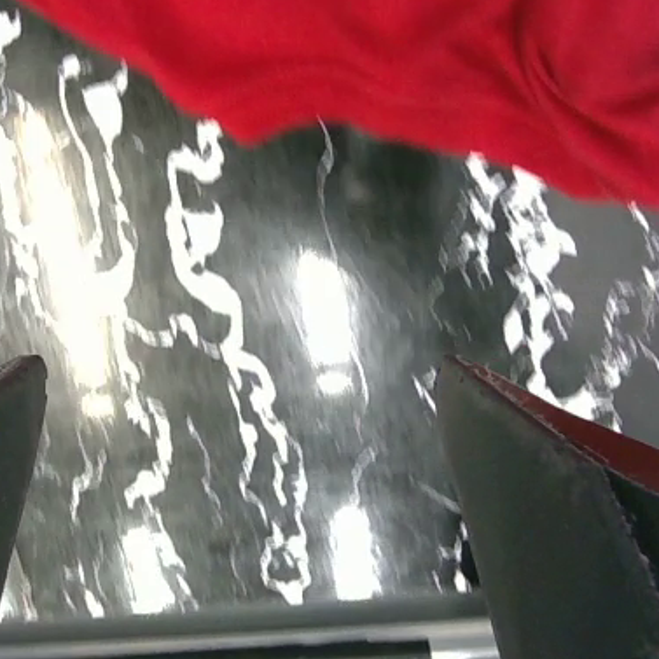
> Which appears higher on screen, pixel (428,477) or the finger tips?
the finger tips
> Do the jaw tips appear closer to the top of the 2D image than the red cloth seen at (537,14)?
no
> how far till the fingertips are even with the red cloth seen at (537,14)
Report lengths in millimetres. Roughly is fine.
132 millimeters
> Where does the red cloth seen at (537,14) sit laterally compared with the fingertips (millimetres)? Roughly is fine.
99 millimeters to the right
